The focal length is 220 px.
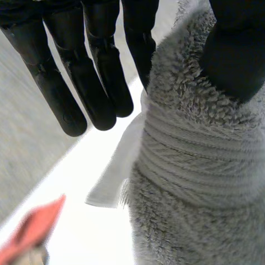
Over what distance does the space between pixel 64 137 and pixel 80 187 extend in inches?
12.67

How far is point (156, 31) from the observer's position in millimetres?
820

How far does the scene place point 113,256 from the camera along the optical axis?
0.219 meters

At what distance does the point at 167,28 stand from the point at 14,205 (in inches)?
32.03

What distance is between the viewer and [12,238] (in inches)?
15.66

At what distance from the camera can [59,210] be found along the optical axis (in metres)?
0.386

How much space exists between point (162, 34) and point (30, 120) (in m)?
0.569

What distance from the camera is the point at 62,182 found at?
51.2cm

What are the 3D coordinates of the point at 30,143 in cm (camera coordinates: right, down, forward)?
(-30.5, 3.4, 64.8)

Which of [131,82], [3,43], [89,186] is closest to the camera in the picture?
[89,186]

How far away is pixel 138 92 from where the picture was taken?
2.062 feet

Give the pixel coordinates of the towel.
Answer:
(200, 183)

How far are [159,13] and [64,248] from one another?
0.831 metres

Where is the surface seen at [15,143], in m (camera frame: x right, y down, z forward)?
(-0.341, 0.033, 0.630)

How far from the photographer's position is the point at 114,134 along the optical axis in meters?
0.490

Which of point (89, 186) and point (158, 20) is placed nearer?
point (89, 186)

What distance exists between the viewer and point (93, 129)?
2.242 ft

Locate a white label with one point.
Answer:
(117, 171)

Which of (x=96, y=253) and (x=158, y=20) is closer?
(x=96, y=253)
